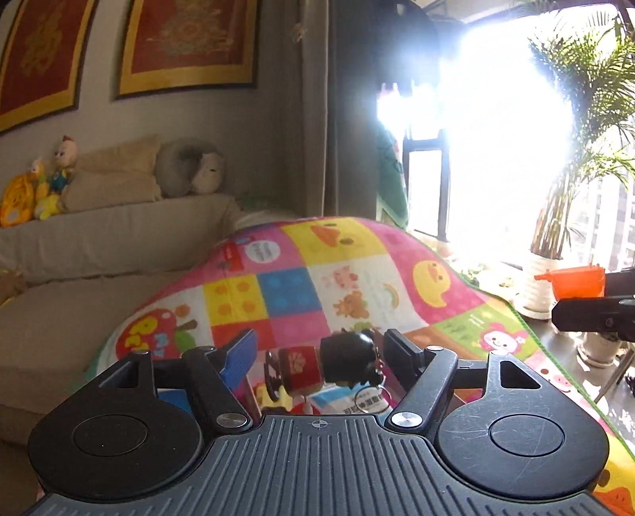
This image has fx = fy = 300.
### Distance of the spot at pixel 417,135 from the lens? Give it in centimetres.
290.8

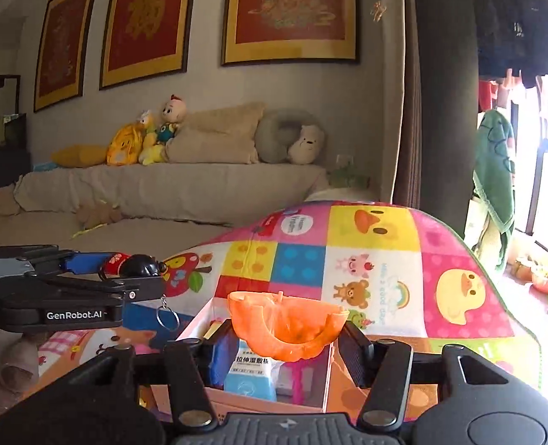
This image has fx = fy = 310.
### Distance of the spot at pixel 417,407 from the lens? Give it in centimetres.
31.8

